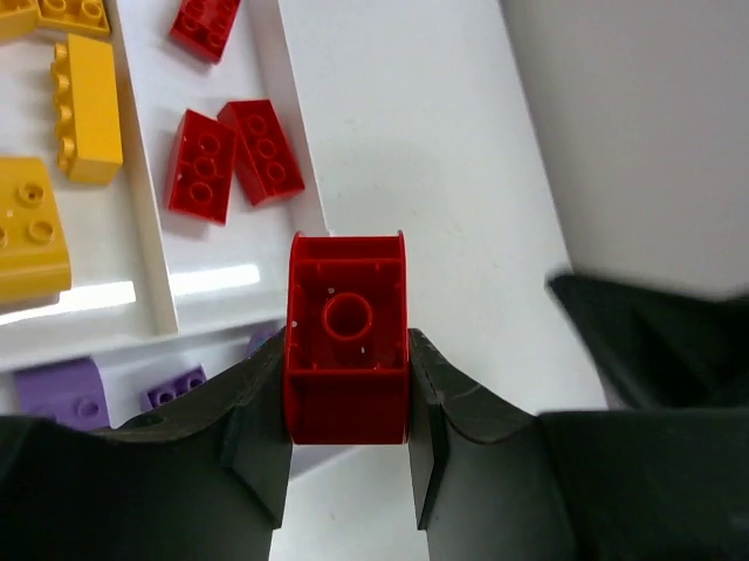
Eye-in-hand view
Measured along its longest side, the yellow brick at (87,131) is about 0.07 m.
Comparing the purple brick at (157,394) and the red lego at (346,326), the smaller distance from the camera belongs to the red lego.
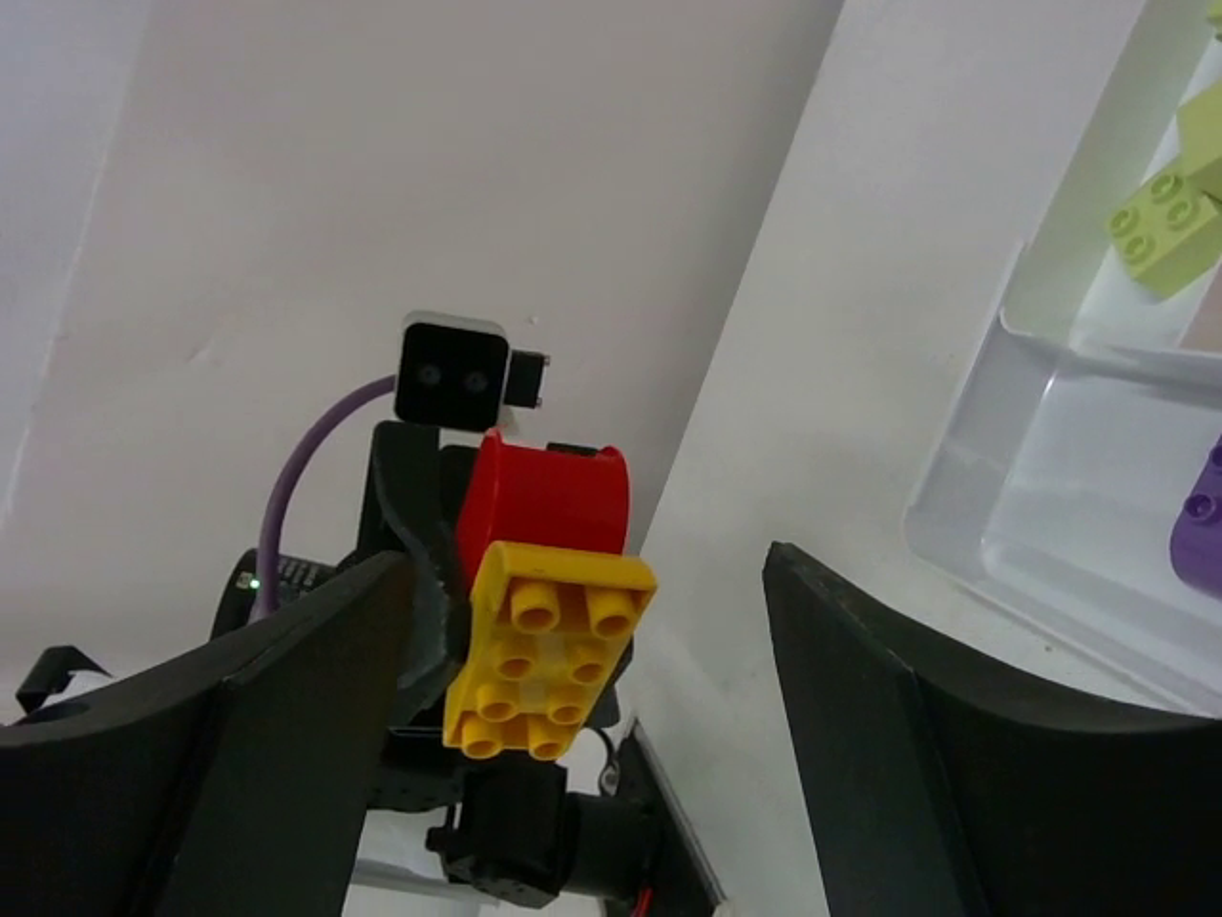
Comparing the red lego at (545,497) and the light green lego at (1169,228), the smaller distance from the camera belongs to the red lego.
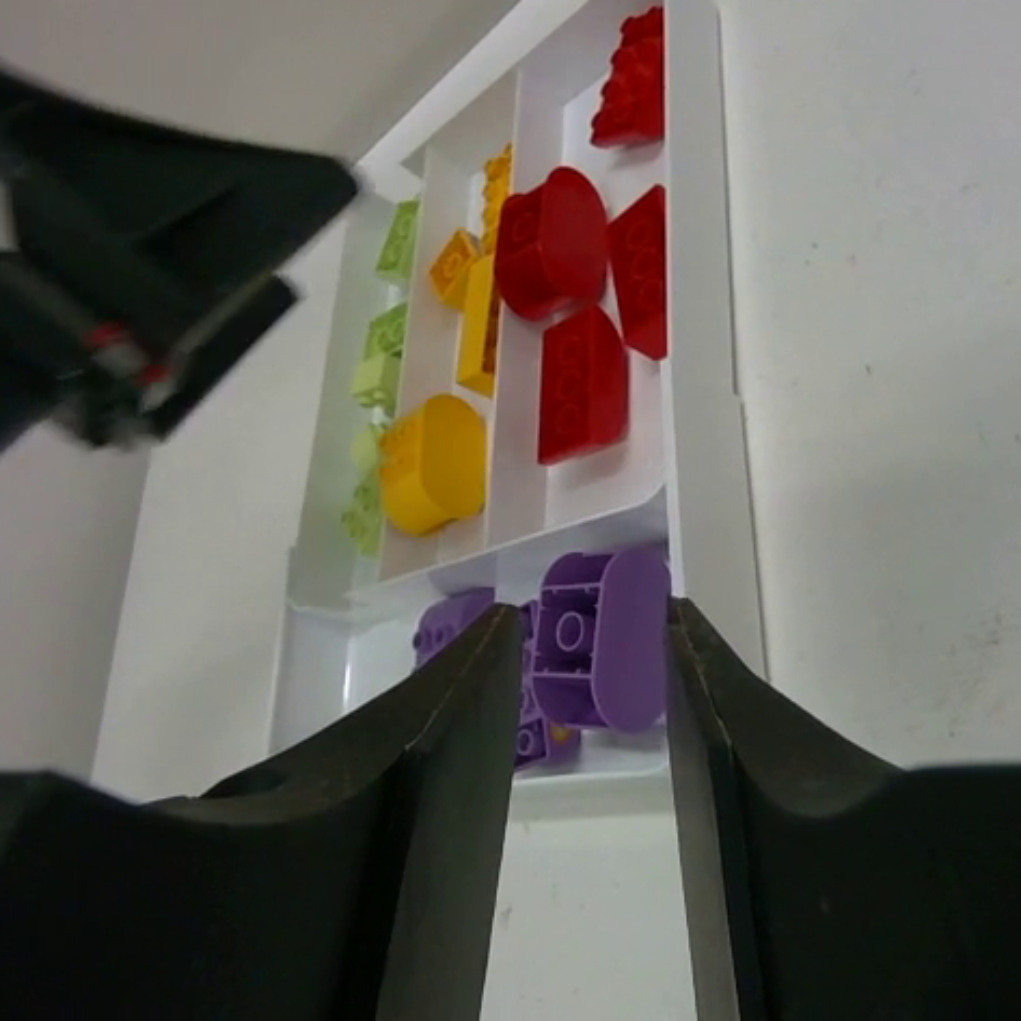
Comparing the light green lego at (393,264) and the red lego at (581,350), the smaller distance from the camera belongs to the red lego.
